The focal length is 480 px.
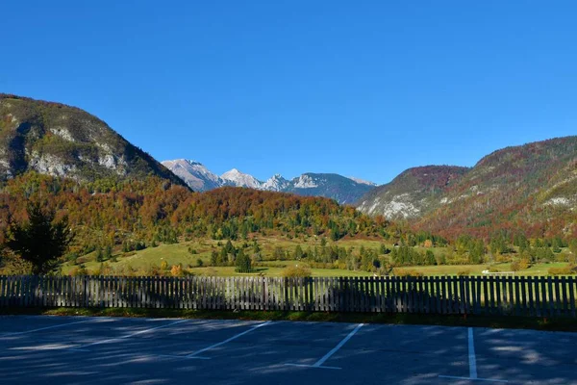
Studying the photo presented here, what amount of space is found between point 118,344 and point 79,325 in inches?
163

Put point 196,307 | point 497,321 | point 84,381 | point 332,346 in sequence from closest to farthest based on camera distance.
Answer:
point 84,381
point 332,346
point 497,321
point 196,307

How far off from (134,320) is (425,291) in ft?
32.7

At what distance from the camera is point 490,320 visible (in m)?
14.4

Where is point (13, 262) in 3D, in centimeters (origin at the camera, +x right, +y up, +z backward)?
(-2131, -541, -3697)

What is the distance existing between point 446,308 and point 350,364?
285 inches

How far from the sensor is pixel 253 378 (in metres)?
8.59

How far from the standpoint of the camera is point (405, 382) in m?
8.27

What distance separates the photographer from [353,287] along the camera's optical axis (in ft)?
55.6

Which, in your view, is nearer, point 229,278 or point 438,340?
point 438,340

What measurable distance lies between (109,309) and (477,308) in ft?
45.2

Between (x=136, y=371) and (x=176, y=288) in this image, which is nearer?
(x=136, y=371)

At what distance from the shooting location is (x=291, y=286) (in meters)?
17.7

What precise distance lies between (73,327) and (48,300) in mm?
6237

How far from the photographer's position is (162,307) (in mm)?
19203

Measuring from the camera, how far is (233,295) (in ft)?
59.9

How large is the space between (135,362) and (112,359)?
66 centimetres

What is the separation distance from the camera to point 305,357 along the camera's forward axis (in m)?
10.3

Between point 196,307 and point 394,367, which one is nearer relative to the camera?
point 394,367

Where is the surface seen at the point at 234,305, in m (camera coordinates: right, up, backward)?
(-2.09, -4.34, -18.28)

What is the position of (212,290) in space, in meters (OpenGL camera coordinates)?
(-2.98, -3.81, -18.59)

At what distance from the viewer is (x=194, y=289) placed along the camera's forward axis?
61.7 ft

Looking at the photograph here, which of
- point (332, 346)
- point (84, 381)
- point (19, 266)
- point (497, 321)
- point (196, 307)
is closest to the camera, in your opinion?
point (84, 381)
